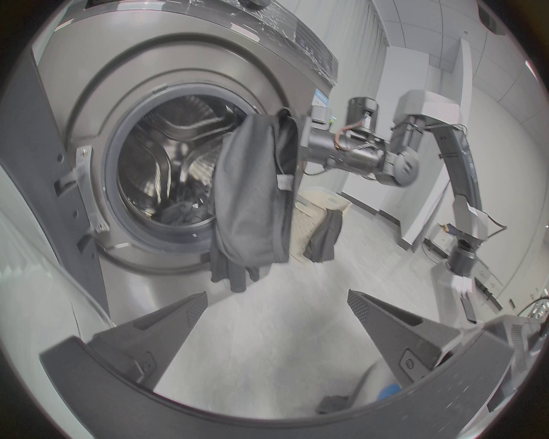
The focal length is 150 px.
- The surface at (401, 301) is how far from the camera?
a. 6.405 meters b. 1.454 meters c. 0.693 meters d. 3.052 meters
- c
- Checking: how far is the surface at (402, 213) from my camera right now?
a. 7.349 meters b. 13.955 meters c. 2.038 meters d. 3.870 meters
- c
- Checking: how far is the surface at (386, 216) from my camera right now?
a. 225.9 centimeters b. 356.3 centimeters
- a
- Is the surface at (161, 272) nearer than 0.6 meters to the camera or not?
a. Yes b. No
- a
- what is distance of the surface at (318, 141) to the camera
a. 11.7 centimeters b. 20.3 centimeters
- b
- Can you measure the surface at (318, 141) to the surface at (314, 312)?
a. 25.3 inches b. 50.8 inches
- a
